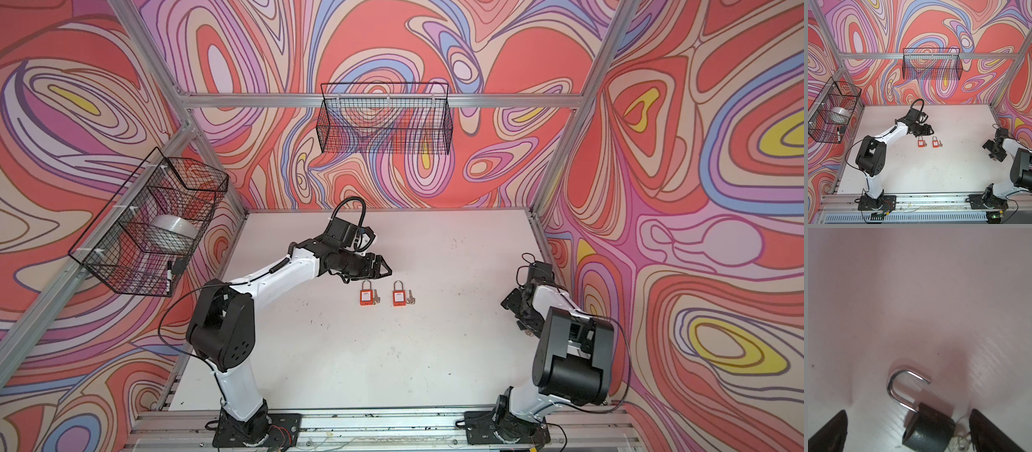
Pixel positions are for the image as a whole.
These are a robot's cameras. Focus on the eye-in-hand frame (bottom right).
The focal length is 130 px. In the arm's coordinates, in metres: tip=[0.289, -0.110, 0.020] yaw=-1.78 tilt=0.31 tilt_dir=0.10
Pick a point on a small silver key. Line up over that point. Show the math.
Small silver key: pixel (956, 445)
Spot straight below the gripper: (906, 410)
Error right in the image ≈ 0.040 m
Error up in the image ≈ -0.023 m
Image right, in the arm's axes = (cos(yaw), sin(yaw)) = (cos(-1.78), sin(-1.78)) = (-0.208, -0.978)
Image up, in the arm's axes = (-sin(yaw), cos(yaw)) = (0.978, -0.208)
Move = error right × image right + error up × image up = 0.040 × (-0.208, -0.978) + (-0.023) × (0.978, -0.208) = (-0.031, -0.034) m
Target = tip + move = (0.289, -0.110) + (-0.031, -0.034) = (0.258, -0.144) m
Length of the move = √((-0.031)² + (-0.034)²) = 0.046 m
Lined up to begin with (within 0.02 m)? 0.046 ≥ 0.02, so no
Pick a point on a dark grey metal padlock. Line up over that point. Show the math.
Dark grey metal padlock: pixel (928, 434)
Spot straight below the gripper: (906, 410)
Error right in the image ≈ 0.017 m
Error up in the image ≈ -0.009 m
Image right, in the arm's axes = (cos(yaw), sin(yaw)) = (cos(-1.78), sin(-1.78)) = (-0.208, -0.978)
Image up, in the arm's axes = (-sin(yaw), cos(yaw)) = (0.978, -0.208)
Move = error right × image right + error up × image up = 0.017 × (-0.208, -0.978) + (-0.009) × (0.978, -0.208) = (-0.012, -0.015) m
Target = tip + move = (0.289, -0.110) + (-0.012, -0.015) = (0.277, -0.125) m
Length of the move = √((-0.012)² + (-0.015)²) = 0.019 m
Lined up to begin with (within 0.02 m)? 0.019 < 0.02, so yes
